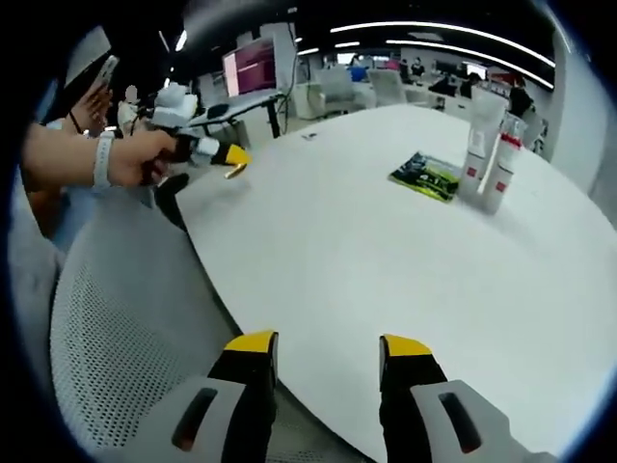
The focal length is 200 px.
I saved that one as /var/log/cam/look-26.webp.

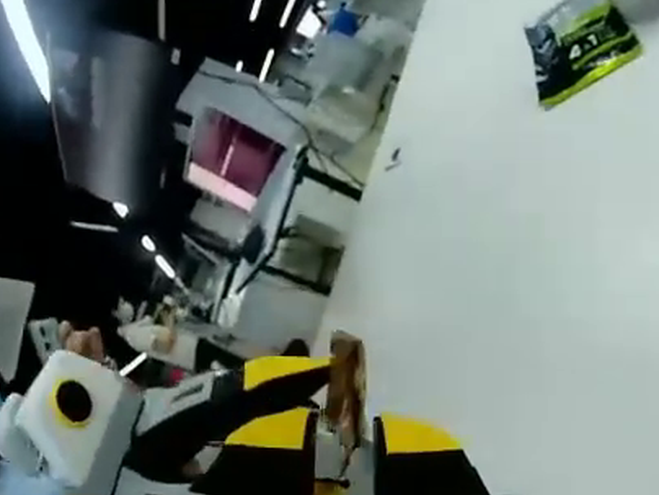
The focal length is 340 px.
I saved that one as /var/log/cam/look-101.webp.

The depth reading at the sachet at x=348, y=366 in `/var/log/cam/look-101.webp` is 0.134 metres.
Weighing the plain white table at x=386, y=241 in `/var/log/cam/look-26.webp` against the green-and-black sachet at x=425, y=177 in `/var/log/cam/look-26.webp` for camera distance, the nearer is the plain white table.
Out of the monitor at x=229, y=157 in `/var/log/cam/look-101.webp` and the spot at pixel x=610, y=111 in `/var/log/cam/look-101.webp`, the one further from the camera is the monitor at x=229, y=157 in `/var/log/cam/look-101.webp`.
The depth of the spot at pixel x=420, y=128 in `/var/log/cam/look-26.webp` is 0.534 metres.
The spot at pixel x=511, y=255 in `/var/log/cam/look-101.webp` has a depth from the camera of 0.231 metres.
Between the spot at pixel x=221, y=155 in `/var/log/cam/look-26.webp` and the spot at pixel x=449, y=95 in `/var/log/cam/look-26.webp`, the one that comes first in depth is the spot at pixel x=221, y=155 in `/var/log/cam/look-26.webp`.
